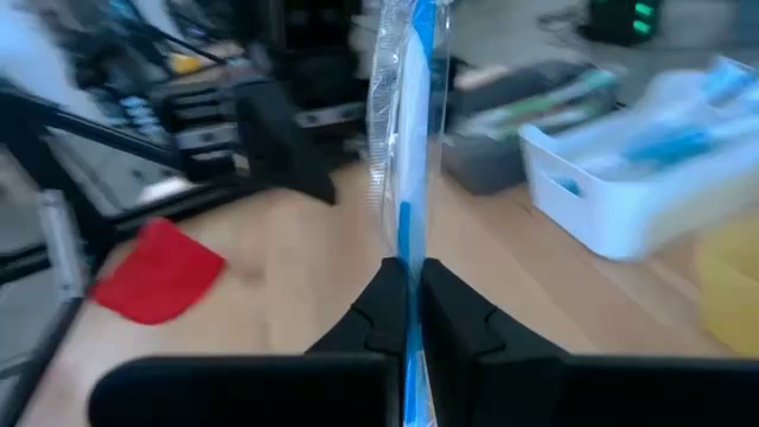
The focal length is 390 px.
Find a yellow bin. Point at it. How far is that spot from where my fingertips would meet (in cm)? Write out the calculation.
Where the fingertips would meet: pixel (415, 277), depth ≈ 10.9 cm
Yellow bin: pixel (728, 248), depth ≈ 24.4 cm
Forward = object depth - fingertip depth = 24.4 - 10.9 = 13.5 cm
Right of the fingertips ≈ 21.5 cm
Down from the fingertips ≈ 0.5 cm
Total distance = √(forward² + right² + down²) = √(13.5² + 21.5² + 0.5²) = 25.4 cm
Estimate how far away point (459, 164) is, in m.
0.441
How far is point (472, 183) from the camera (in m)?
0.438
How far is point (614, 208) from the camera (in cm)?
29.1
